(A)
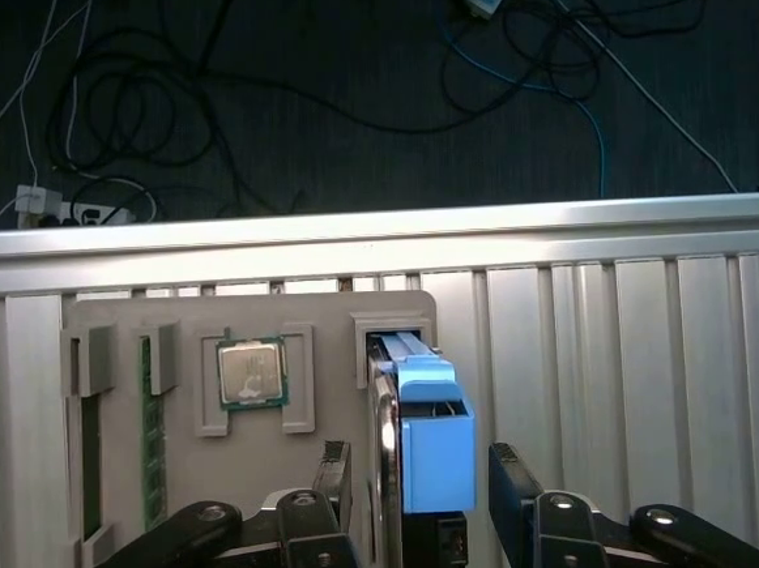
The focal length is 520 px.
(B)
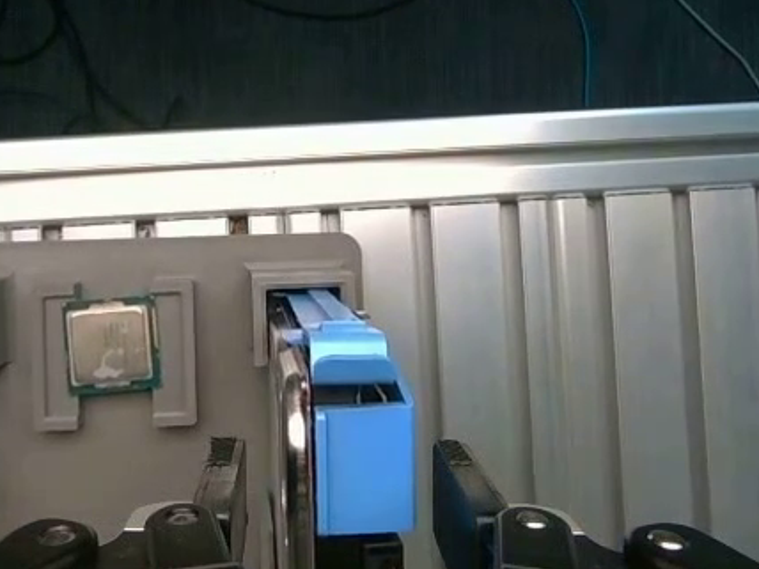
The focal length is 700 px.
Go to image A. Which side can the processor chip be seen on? Left
